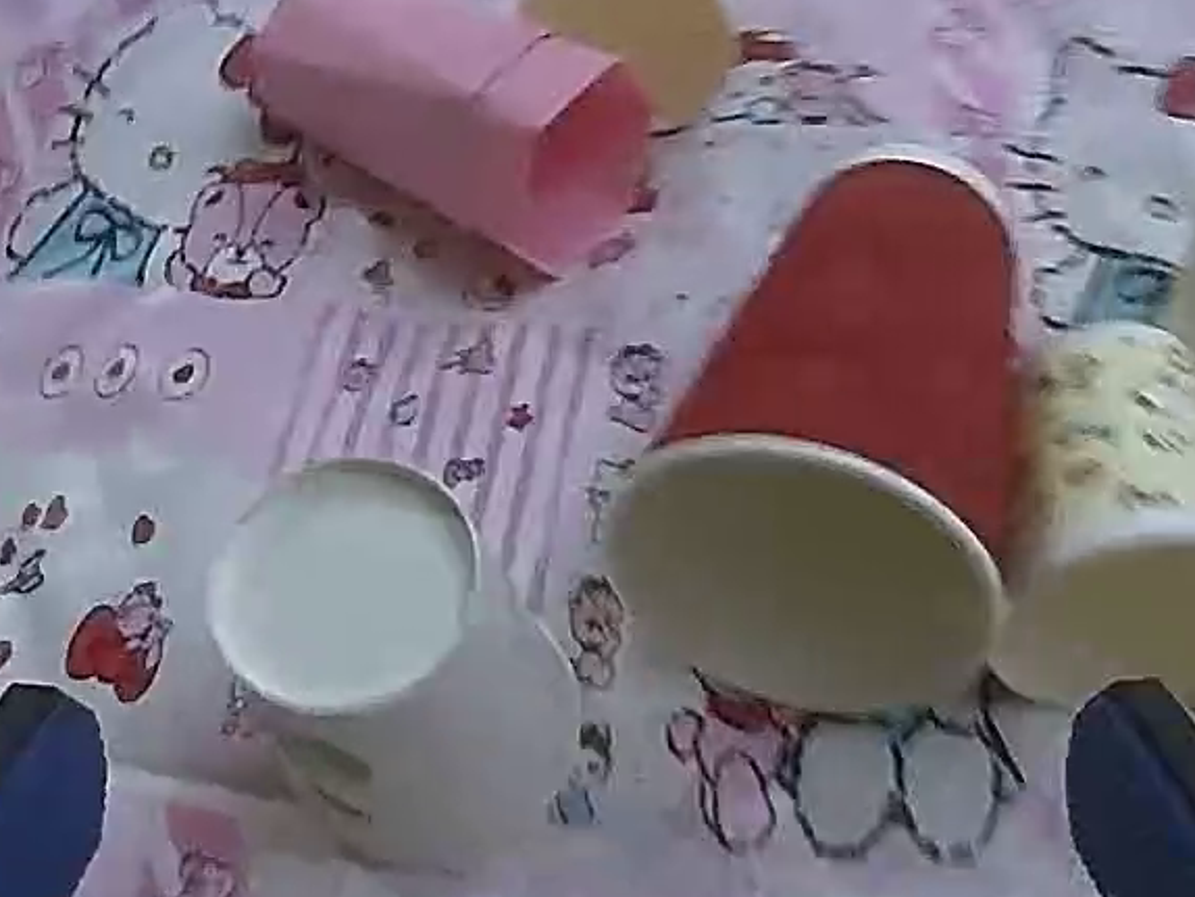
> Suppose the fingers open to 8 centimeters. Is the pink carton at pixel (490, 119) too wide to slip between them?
no
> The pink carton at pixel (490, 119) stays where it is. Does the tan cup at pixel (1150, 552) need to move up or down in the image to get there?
up
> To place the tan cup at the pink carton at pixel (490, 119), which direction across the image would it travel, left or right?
left
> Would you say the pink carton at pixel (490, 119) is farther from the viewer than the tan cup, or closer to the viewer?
farther
